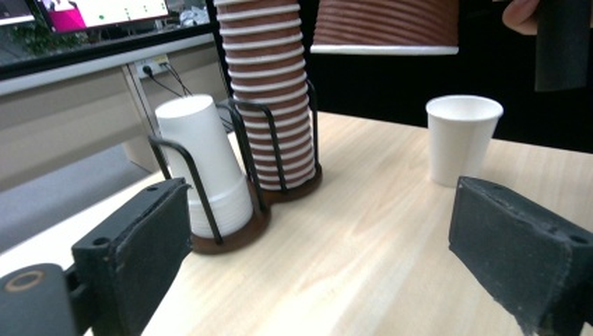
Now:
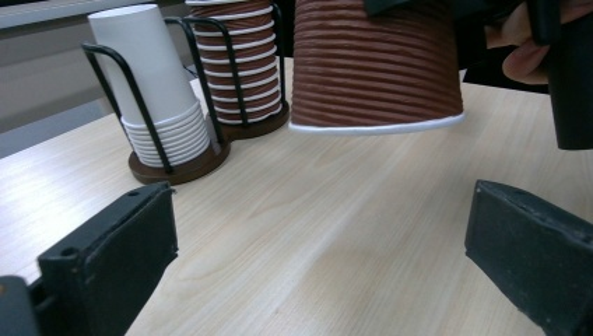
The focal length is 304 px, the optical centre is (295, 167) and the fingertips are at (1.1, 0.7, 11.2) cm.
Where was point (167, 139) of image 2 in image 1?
[218, 212]
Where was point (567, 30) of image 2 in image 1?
out of view
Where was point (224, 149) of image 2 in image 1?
[266, 215]
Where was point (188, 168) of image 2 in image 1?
[235, 237]
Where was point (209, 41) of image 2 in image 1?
[253, 119]
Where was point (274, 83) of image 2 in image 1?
[309, 151]
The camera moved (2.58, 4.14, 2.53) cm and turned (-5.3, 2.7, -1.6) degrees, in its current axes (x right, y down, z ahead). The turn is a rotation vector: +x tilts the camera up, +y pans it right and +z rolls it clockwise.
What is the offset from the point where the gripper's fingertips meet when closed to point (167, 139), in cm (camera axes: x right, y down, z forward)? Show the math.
In image 1: (218, 212)
Lens distortion: small
Corrected for the turn = (218, 212) rotated by (5.3, -2.7, 1.6) degrees = (202, 182)
Shift in y = 182 - 139 = 43 px
Pixels from centre = 182 - 167 = 15 px
Depth = (focal length × move down - pixels from centre × move ahead) / shift = (304 × 4.14 - 15 × 2.53) / 43 = (1258.56 - 37.95) / 43 = 1220.61 / 43 = 28.4 cm
Right of the camera = (x - centre x) × depth / focal length = (167 - 295) × 28.4 / 304 = -12.0 cm
Down from the camera = (y - centre y) × depth / focal length = (139 - 167) × 28.4 / 304 = -2.6 cm
From the fingertips = (right, down, depth) - fingertips = (-12.0, -2.6, 28.4) - (1.1, 0.7, 11.2) = (-13.1, -3.3, 17.2) cm
Between the fingers? no
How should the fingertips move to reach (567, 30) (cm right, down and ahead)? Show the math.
In image 1: out of view, so can't triangulate
Estimated depth ≈ 14.5 cm
Right of the camera = (x - centre x) × depth / focal length = (567 - 295) × 14.5 / 304 = 13.0 cm
Down from the camera = (y - centre y) × depth / focal length = (30 - 167) × 14.5 / 304 = -6.5 cm
From the fingertips = (right, down, depth) - fingertips = (13.0, -6.5, 14.5) - (1.1, 0.7, 11.2) = (11.9, -7.2, 3.3) cm
Between the fingers? no
